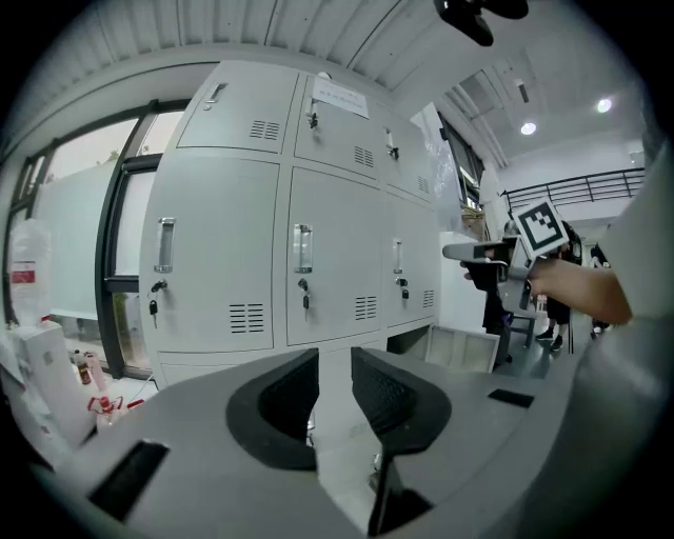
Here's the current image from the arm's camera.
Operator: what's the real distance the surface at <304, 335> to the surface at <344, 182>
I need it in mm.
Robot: 401
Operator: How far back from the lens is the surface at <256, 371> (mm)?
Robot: 73
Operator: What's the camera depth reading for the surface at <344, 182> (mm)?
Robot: 395
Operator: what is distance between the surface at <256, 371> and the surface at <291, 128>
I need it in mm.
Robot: 509
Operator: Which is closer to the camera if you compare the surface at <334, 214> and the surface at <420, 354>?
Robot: surface at <334, 214>
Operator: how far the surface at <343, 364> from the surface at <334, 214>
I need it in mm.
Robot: 393
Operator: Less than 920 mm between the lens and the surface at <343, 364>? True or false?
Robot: true
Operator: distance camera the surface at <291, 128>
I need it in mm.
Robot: 330
